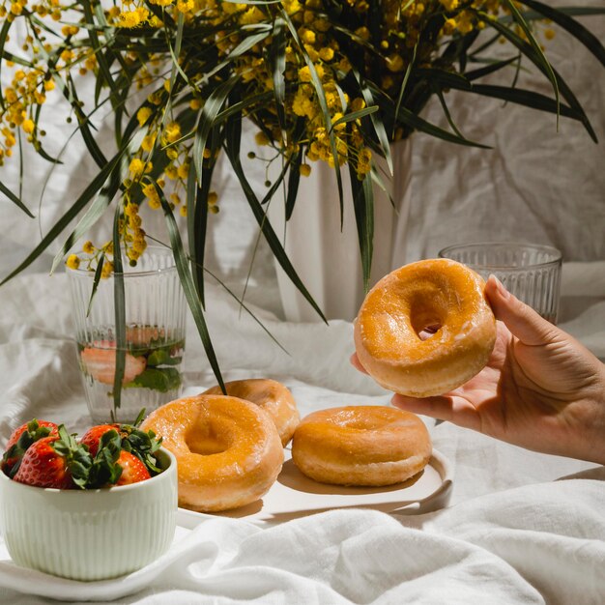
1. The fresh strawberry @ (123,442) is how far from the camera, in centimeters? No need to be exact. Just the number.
86
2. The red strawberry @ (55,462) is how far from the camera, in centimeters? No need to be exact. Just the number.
83
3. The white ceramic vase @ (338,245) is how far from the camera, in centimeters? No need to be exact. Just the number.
123
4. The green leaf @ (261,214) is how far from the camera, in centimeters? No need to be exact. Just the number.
104
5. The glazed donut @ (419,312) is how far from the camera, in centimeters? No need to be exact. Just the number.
97
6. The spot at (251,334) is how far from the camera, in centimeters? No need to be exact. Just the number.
132
